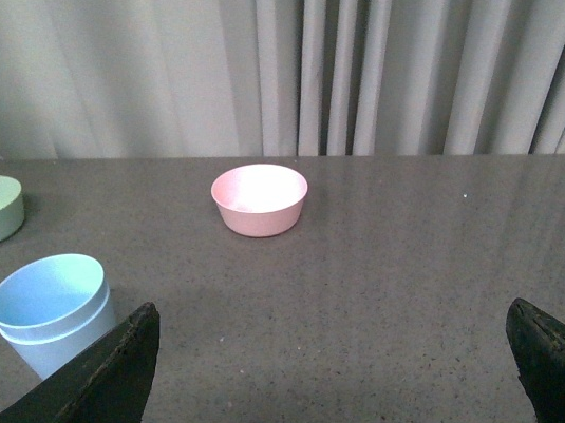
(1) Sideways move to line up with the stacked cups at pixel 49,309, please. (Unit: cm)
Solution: Should be 21.3 centimetres to the left.
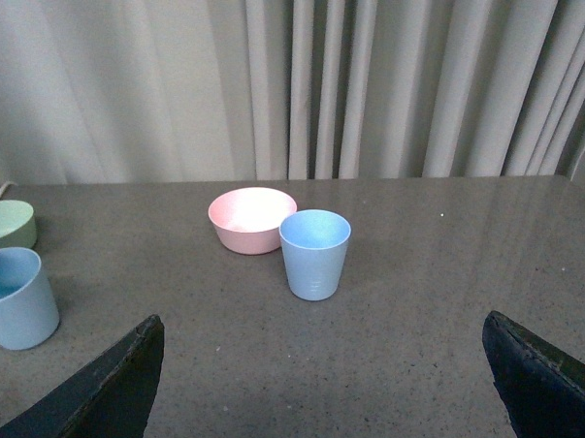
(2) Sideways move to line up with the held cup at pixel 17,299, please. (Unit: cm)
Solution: Should be 26.9 centimetres to the left.
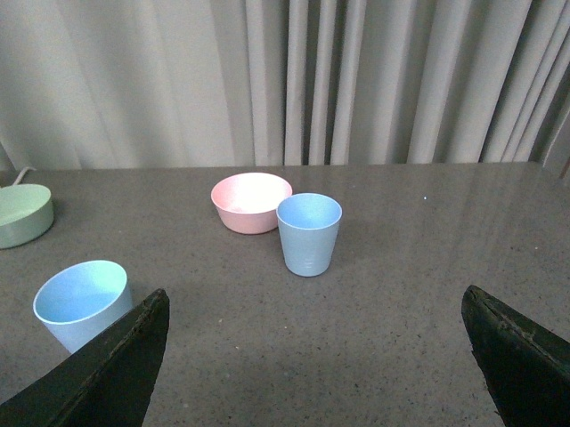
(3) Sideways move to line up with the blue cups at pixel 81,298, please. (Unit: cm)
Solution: Should be 21.3 centimetres to the left.
